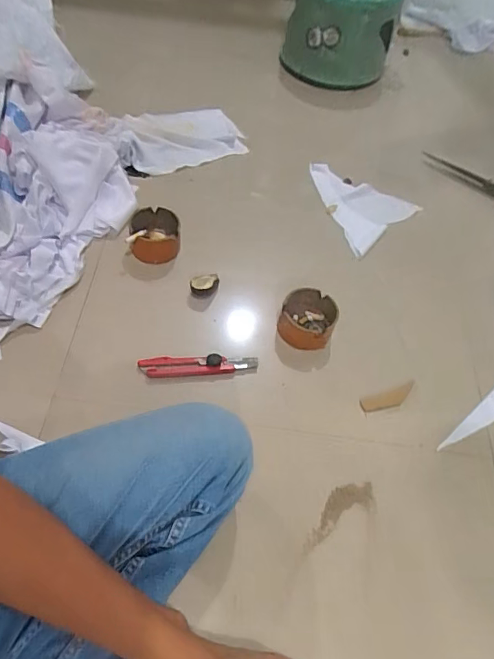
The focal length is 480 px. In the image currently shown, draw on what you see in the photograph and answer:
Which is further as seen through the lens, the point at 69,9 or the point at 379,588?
the point at 69,9

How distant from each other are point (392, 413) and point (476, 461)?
0.123 metres

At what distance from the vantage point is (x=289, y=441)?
62.4 cm

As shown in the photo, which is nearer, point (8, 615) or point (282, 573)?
point (8, 615)

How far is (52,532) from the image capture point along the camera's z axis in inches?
13.79

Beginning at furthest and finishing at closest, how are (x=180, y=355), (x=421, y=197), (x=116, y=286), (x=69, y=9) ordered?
(x=69, y=9) > (x=421, y=197) > (x=116, y=286) > (x=180, y=355)

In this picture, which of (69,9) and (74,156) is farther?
(69,9)

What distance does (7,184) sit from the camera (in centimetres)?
77.9

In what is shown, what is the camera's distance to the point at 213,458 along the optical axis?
1.545 ft

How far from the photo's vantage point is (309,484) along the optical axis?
59.4cm

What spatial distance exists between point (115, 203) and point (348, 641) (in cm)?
74.1

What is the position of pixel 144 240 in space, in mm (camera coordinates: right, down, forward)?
(-166, -141, 771)

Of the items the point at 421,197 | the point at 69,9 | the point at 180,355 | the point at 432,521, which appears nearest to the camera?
the point at 432,521

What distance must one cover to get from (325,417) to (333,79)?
3.009 ft

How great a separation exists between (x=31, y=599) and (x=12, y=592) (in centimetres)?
1.6

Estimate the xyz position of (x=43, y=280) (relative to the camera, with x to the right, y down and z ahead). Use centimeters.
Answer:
(-31.8, -7.5, 72.3)

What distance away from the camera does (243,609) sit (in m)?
0.508

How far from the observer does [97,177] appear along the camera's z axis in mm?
839

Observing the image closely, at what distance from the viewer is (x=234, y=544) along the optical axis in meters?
0.546

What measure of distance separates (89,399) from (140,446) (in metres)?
0.205

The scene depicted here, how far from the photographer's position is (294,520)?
569mm

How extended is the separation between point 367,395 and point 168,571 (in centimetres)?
38.1

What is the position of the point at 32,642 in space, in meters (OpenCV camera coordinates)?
(-0.186, 0.271, 0.371)
